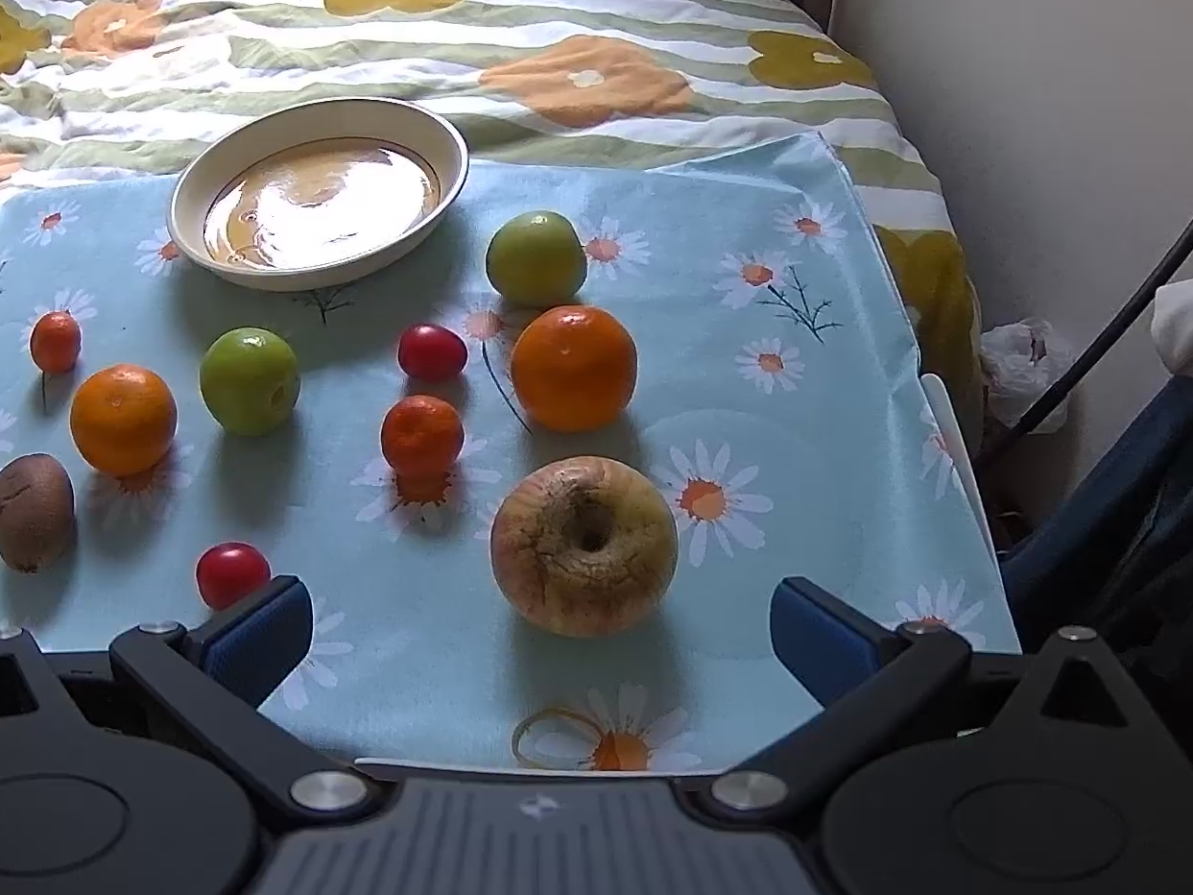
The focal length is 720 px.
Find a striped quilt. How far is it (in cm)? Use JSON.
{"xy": [56, 77], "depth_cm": 97.1}
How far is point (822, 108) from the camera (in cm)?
86.9
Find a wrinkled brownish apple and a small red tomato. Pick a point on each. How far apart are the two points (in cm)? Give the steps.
Wrinkled brownish apple: pixel (584, 541), depth ≈ 26.4 cm
Small red tomato: pixel (231, 570), depth ≈ 28.2 cm
Difference across the image ≈ 14.9 cm
Depth difference = 28.2 - 26.4 = 1.8 cm
Total distance = √(difference across the image² + depth difference²) = √(14.9² + 1.8²) = 15.0 cm
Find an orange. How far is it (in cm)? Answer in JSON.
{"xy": [125, 406], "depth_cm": 30.9}
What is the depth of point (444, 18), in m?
1.030
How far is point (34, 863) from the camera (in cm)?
3.8
